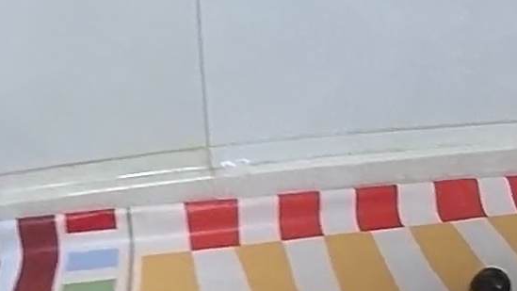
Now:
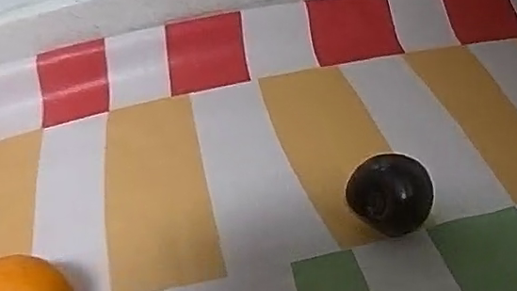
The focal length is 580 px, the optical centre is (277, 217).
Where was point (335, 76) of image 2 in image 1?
[450, 228]
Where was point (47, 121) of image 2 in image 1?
[284, 237]
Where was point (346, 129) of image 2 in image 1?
[460, 255]
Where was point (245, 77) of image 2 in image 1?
[400, 225]
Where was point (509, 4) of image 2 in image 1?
out of view
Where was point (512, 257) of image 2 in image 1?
out of view
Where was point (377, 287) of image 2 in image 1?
out of view
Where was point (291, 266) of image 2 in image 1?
out of view
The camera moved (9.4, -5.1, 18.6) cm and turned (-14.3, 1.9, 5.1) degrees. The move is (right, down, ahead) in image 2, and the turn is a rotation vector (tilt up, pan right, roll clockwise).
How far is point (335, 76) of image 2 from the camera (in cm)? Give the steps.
Match in image 1: (450, 228)
Lens distortion: too large to triangulate
Depth ≈ 26.1 cm
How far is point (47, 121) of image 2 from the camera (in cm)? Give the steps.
Match in image 1: (284, 237)
Lens distortion: too large to triangulate
Depth ≈ 25.4 cm
